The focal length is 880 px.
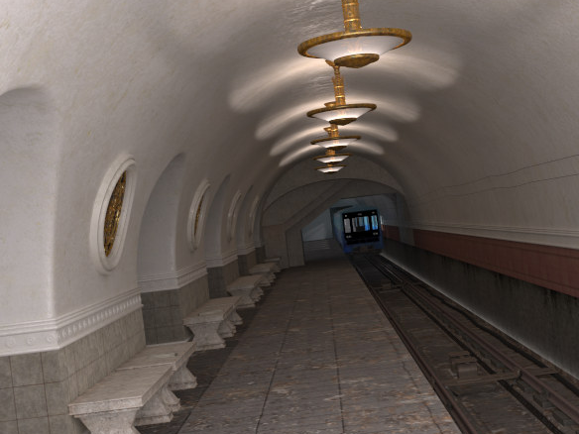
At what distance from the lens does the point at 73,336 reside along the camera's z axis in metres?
7.74

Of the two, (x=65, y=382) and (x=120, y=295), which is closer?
(x=65, y=382)

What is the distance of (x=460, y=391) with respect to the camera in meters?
13.4

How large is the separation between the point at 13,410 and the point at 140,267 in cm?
608

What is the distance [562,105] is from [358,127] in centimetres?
1247

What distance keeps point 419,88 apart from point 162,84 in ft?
21.7

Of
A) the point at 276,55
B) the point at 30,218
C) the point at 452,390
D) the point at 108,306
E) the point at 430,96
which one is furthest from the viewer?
the point at 430,96

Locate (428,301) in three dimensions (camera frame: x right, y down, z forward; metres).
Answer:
(3.88, 2.36, 24.31)

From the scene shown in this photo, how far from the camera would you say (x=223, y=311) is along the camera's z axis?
1375cm

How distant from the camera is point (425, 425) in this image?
23.4ft

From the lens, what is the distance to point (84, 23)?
586 cm

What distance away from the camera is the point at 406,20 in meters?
10.0

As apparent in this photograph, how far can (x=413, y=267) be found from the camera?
114ft

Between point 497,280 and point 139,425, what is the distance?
1088 centimetres

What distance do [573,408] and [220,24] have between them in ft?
19.7

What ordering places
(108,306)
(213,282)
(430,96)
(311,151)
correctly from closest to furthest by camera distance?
(108,306)
(430,96)
(213,282)
(311,151)

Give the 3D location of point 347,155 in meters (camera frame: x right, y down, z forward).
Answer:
(1.45, -1.54, 21.85)

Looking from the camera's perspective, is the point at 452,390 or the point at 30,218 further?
the point at 452,390

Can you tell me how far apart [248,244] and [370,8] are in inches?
673

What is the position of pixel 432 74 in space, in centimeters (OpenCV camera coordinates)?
(210, -209, 1278)

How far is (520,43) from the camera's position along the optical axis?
9.18 meters

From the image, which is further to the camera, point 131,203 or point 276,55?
point 276,55

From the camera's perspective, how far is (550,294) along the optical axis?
13.6m
